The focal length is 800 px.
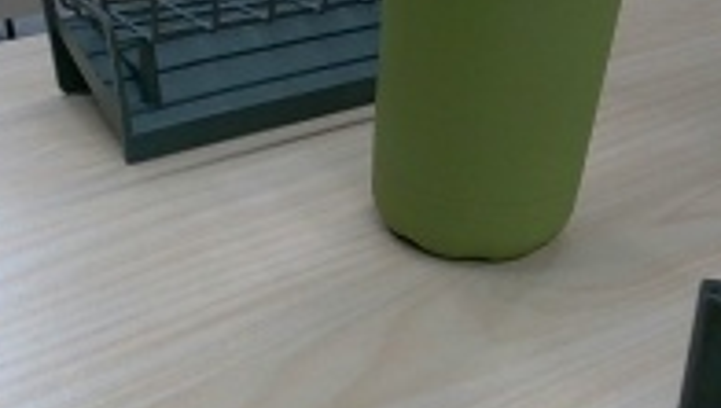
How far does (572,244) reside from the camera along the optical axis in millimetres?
286

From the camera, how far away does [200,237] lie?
27.8 centimetres

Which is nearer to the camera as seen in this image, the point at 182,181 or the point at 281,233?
the point at 281,233

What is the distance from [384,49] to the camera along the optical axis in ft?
0.847

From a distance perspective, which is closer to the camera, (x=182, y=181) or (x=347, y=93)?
(x=182, y=181)

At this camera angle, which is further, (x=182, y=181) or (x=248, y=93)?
(x=248, y=93)

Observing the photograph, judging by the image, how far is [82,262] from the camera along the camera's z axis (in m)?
0.258

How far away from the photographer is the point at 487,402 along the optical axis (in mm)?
212

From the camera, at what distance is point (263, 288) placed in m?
0.252

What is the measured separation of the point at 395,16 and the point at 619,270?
0.111 metres

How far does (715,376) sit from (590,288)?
0.568 feet

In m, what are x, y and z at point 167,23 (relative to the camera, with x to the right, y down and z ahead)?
(-0.094, -0.087, 0.385)

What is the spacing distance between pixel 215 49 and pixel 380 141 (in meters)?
0.140

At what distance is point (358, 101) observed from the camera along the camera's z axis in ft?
1.267

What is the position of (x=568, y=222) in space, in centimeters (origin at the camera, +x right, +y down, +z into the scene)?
(7.0, 0.7, 28.6)

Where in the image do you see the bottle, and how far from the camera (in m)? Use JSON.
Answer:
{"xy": [502, 34], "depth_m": 0.231}

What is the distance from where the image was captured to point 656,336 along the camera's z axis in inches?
9.56
